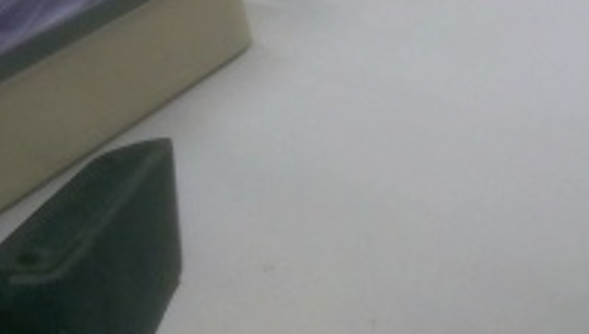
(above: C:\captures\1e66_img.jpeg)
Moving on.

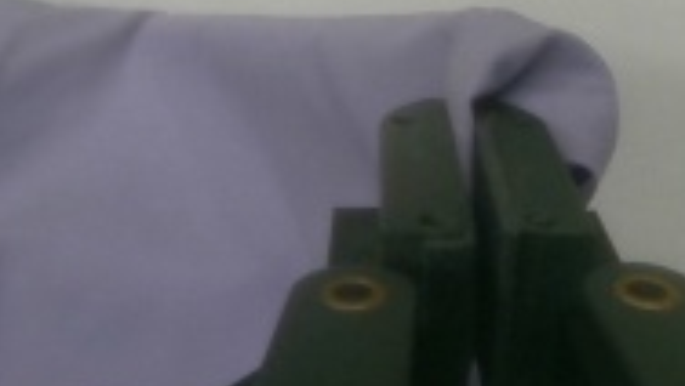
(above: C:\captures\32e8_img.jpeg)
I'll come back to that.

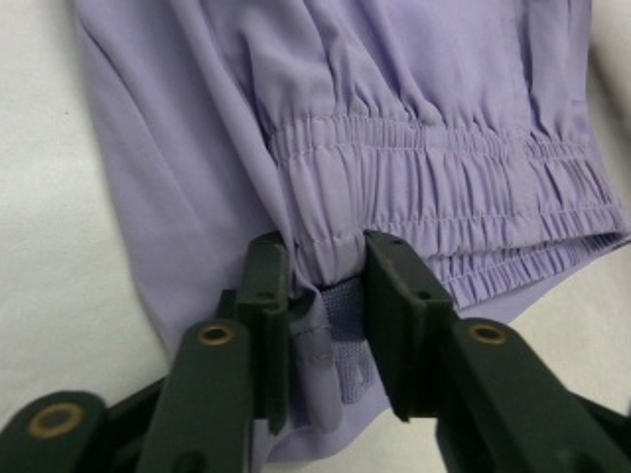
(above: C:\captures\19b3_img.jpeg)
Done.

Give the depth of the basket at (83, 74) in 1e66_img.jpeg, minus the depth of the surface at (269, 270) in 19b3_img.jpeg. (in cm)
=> 31.5 centimeters
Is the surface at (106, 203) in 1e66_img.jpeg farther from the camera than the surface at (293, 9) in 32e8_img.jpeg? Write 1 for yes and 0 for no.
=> 0
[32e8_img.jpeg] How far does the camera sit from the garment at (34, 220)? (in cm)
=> Approximately 20.5 centimeters
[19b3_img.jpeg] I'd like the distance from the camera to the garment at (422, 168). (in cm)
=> Approximately 14.0 centimeters
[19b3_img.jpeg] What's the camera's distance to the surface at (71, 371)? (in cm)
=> Approximately 8.4 centimeters
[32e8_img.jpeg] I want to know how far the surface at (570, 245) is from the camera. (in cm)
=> Approximately 7.6 centimeters
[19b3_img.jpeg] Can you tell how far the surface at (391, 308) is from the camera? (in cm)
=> Approximately 8.3 centimeters
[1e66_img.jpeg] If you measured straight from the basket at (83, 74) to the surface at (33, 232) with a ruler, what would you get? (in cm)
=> Approximately 34.8 centimeters
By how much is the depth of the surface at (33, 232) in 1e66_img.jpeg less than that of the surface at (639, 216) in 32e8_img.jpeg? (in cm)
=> 10.3 centimeters
